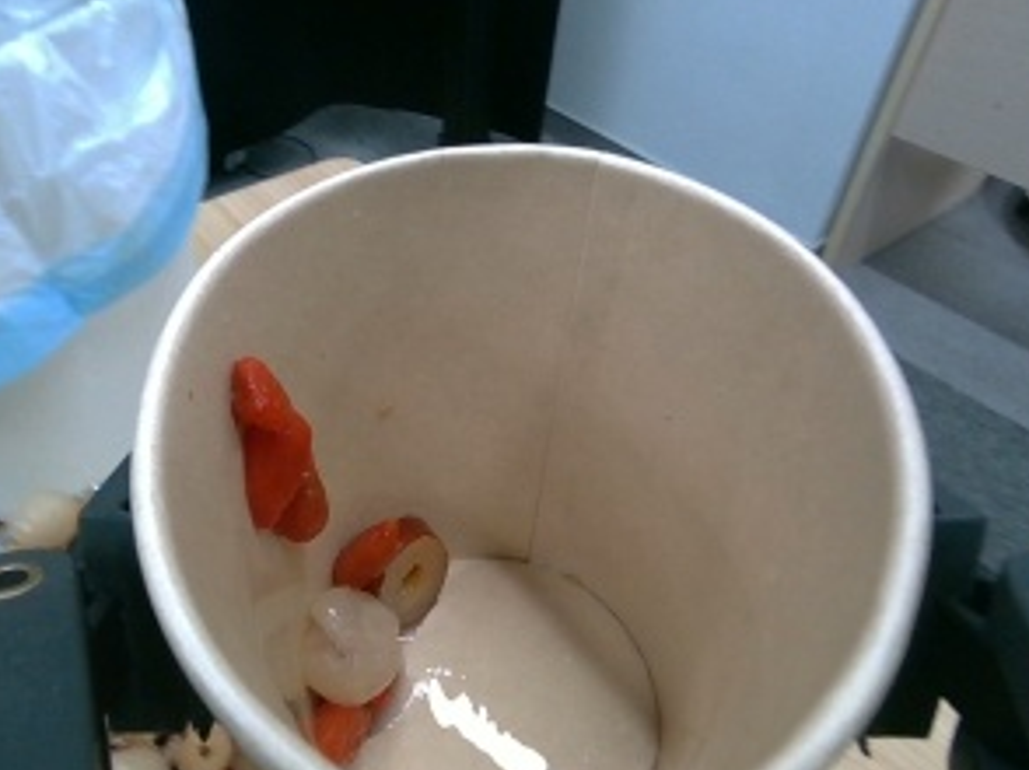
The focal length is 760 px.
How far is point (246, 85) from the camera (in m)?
1.648
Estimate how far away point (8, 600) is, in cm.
6.4
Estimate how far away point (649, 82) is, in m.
1.642
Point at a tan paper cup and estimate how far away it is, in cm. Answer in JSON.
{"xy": [589, 376], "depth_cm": 12.7}
